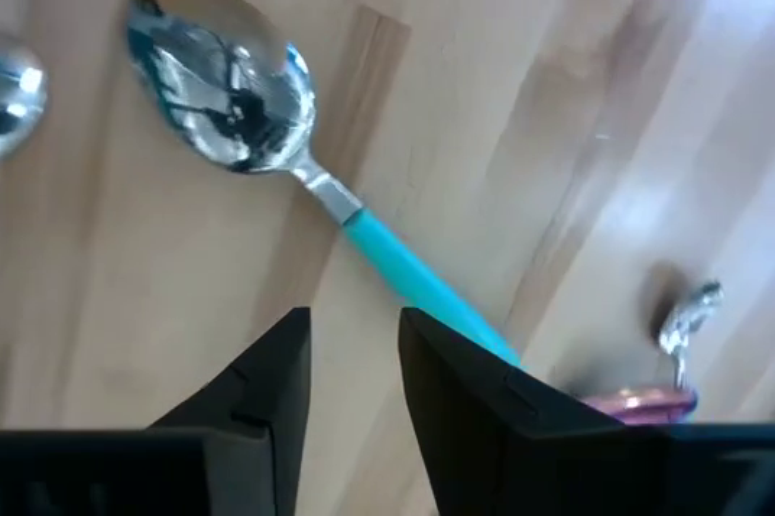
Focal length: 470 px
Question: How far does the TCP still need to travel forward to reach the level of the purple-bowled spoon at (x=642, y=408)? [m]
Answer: Still 0.073 metres.

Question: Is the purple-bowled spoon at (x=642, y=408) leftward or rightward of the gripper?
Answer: Easy: right.

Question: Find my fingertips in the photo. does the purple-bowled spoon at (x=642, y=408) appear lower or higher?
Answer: In the photo, the purple-bowled spoon at (x=642, y=408) appears lower than the fingertips.

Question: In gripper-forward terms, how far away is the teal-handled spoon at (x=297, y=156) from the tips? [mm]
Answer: The teal-handled spoon at (x=297, y=156): 46 millimetres.

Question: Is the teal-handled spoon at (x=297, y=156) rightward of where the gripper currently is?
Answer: No.

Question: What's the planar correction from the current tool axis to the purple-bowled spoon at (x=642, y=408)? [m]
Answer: It's 0.131 metres to the right and 0.081 metres down in the gripper's frame.

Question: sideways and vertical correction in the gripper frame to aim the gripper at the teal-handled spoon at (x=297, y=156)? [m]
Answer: The sideways and vertical offset from the gripper's axis to the teal-handled spoon at (x=297, y=156) is 0.018 metres to the left and 0.033 metres up.

